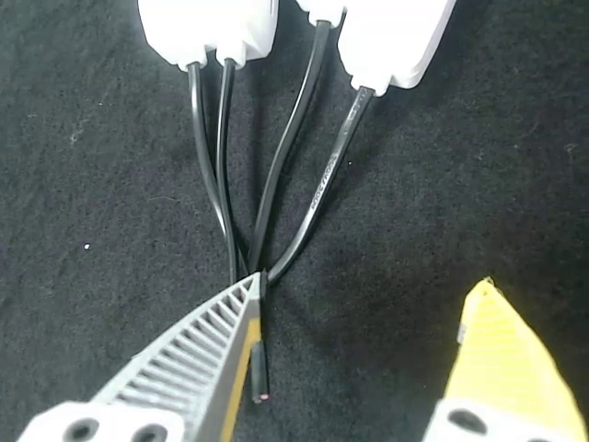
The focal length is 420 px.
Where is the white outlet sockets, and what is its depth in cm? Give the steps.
Location: (207, 28)
Opposite edges: (145, 35), (274, 35)
Span in pixels = 274 − 145 = 129 px
Real span ≈ 5.2 cm
Distance = focal length × real span ÷ span in pixels = 420 × 5.2 ÷ 129 = 16.9 cm
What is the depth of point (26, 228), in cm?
19.5
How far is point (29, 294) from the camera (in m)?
0.189
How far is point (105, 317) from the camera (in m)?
0.175
